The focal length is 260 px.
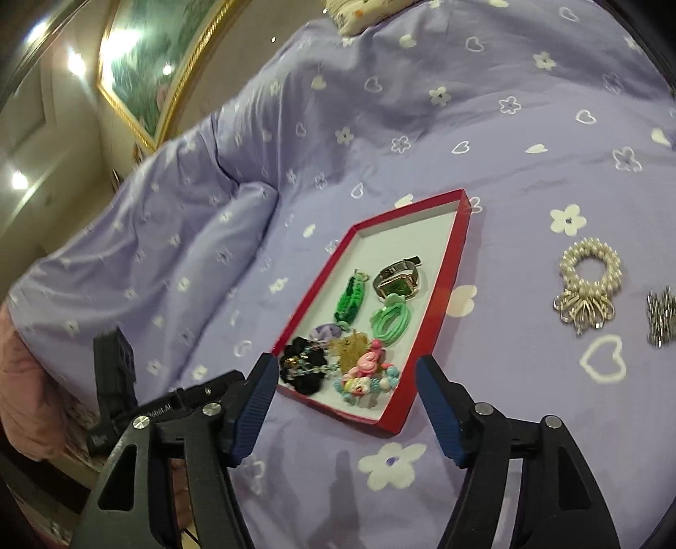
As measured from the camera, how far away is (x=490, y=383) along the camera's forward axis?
0.148m

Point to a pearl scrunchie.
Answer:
(590, 275)

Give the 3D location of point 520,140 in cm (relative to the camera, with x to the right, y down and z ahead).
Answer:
(26.6, -22.5, 27.6)

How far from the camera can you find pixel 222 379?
0.655ft

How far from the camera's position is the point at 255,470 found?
18.6 cm

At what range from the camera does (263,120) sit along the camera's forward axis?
60.1 centimetres

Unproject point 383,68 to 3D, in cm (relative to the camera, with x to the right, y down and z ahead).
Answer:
(8.4, -46.4, 39.3)

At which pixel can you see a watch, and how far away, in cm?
(397, 279), 26.1 cm

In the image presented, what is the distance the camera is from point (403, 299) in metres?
0.257

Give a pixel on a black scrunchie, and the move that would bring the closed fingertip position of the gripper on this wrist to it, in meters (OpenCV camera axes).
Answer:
(302,368), offset (-0.046, 0.050, 0.148)

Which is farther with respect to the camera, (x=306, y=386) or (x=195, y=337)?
(x=195, y=337)

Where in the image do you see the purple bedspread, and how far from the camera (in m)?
(465, 106), 0.364 m

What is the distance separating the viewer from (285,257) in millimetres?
586

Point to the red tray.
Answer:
(448,279)

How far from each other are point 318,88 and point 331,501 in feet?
2.298

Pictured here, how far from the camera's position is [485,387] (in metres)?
0.148

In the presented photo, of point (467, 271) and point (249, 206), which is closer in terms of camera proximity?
point (467, 271)

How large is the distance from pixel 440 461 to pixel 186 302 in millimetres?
676

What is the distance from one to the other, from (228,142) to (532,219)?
2.970ft

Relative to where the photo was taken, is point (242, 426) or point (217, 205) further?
point (217, 205)

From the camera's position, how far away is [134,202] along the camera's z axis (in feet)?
2.148

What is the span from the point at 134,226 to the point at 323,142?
2.223ft
